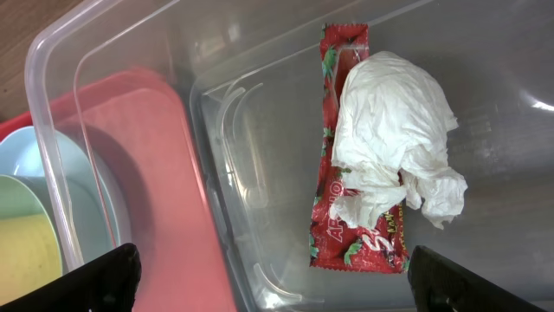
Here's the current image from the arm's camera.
the red wrapper @ (363, 247) side relative to gripper (left/right): Right
